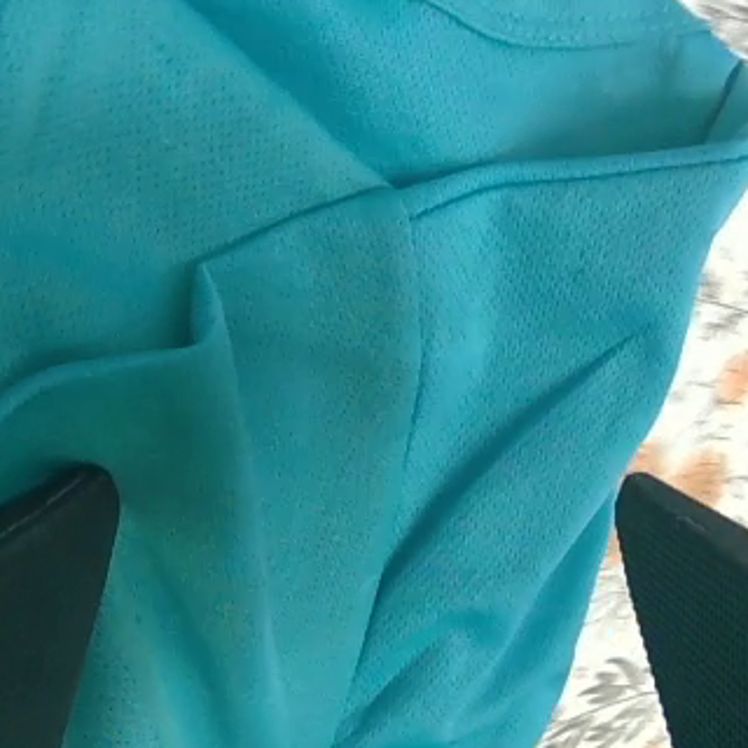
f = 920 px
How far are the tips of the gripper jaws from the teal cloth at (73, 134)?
Around 6.8cm

